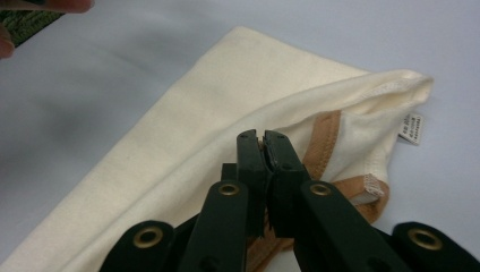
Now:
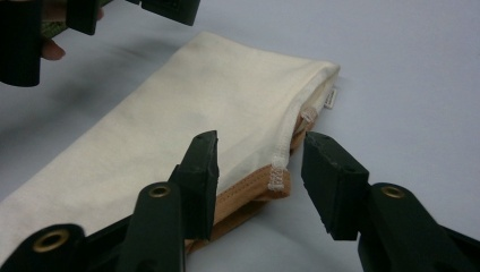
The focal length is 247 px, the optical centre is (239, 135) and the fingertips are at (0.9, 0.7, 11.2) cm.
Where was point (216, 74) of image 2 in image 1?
[260, 87]
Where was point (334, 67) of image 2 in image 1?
[420, 78]
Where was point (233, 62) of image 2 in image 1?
[282, 72]
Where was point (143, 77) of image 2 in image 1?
[158, 93]
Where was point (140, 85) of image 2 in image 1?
[158, 101]
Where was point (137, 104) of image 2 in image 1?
[157, 127]
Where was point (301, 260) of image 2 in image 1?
out of view
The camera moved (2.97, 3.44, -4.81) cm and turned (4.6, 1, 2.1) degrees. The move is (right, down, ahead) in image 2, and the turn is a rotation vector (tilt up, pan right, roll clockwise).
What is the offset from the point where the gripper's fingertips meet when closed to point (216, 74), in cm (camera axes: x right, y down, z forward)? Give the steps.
Same point in image 1: (260, 87)
Lens distortion: small
Without the rotation = (260, 87) rotated by (-4.6, -1, -2.1) degrees = (254, 107)
Disparity in x = 254 - 216 = 38 px
Pixels from centre = 254 - 239 = 15 px
Depth = (focal length * move right - pixels from centre * move ahead) / disparity = (247 * 2.97 - 15 * (-4.81)) / 38 = (733.59 - (-72.15)) / 38 = 805.74 / 38 = 21.2 cm
Right of the camera = (x - centre x) * depth / focal length = (216 - 239) * 21.2 / 247 = -2.0 cm
Down from the camera = (y - centre y) * depth / focal length = (74 - 135) * 21.2 / 247 = -5.2 cm
Offset = (right, down, depth) - fingertips = (-2.0, -5.2, 21.2) - (0.9, 0.7, 11.2) = (-2.9, -5.9, 10.0) cm
Between the fingers? no
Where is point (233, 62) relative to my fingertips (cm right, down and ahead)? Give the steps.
Same point in image 1: (282, 72)
Lens distortion: small
Without the rotation = (282, 72) rotated by (-4.6, -1, -2.1) degrees = (275, 91)
Disparity in x = 275 - 233 = 42 px
Pixels from centre = 275 - 239 = 36 px
Depth = (focal length * move right - pixels from centre * move ahead) / disparity = (247 * 2.97 - 36 * (-4.81)) / 42 = (733.59 - (-173.16)) / 42 = 906.75 / 42 = 21.6 cm
Right of the camera = (x - centre x) * depth / focal length = (233 - 239) * 21.6 / 247 = -0.5 cm
Down from the camera = (y - centre y) * depth / focal length = (62 - 135) * 21.6 / 247 = -6.4 cm
Offset = (right, down, depth) - fingertips = (-0.5, -6.4, 21.6) - (0.9, 0.7, 11.2) = (-1.4, -7.1, 10.4) cm
Between the fingers? no
